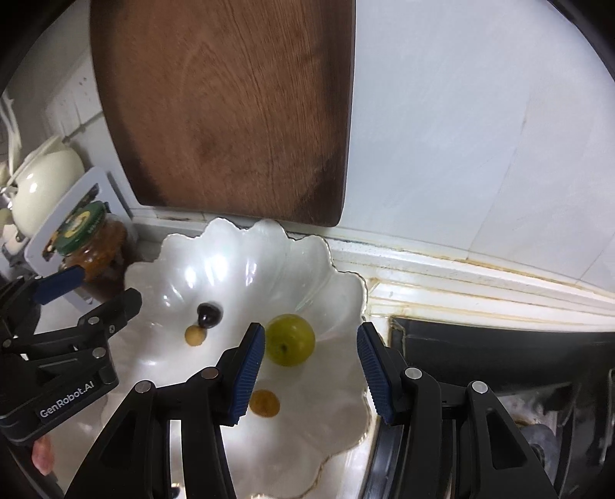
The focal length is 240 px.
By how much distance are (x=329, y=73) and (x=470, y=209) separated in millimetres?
178

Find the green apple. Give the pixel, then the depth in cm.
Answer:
(290,340), 19.3 cm

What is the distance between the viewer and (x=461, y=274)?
0.242 meters

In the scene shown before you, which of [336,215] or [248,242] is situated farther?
[248,242]

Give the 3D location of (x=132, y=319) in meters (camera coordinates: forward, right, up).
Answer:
(0.209, -0.203, -0.063)

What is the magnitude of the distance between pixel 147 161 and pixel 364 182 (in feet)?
0.748

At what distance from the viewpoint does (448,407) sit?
0.060 m

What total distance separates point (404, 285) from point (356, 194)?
0.425 ft

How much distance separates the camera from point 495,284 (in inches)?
9.26

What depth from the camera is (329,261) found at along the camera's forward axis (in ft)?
0.752

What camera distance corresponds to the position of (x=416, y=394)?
0.207ft

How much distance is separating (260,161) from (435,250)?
20.6cm

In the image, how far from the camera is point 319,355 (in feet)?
0.704

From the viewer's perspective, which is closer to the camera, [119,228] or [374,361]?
[374,361]

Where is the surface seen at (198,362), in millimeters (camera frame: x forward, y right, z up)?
(217, -119, -104)

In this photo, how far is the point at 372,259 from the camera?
0.864 feet

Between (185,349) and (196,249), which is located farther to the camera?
(196,249)

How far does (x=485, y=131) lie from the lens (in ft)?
0.424
